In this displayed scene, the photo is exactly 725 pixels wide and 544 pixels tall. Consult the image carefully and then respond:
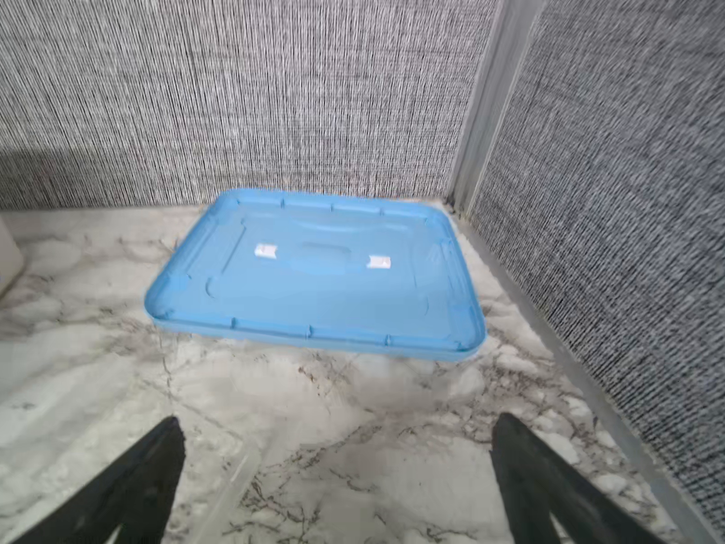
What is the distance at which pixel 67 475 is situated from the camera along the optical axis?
0.618 feet

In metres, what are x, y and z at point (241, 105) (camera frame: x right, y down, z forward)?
(-0.174, -0.222, 0.412)

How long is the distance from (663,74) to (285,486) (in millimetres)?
425

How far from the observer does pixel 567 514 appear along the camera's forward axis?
72 mm

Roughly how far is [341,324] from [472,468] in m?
0.147

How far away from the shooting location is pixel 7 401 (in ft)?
0.701

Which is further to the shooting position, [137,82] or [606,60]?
[137,82]

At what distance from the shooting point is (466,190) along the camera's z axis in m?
0.540

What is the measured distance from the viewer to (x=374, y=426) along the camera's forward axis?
0.239 m

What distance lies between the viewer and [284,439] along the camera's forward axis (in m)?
0.224

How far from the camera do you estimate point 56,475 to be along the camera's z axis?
7.38 inches

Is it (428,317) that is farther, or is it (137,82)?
(137,82)

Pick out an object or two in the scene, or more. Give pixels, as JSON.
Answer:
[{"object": "faint clear rack", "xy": [239, 476]}]

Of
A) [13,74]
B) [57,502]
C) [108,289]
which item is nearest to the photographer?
[57,502]

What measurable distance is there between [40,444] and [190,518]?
12.6cm

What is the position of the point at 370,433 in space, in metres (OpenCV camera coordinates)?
(0.004, 0.114, 0.236)

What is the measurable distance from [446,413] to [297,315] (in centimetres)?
15.5

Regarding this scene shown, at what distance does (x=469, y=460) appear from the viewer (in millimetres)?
232
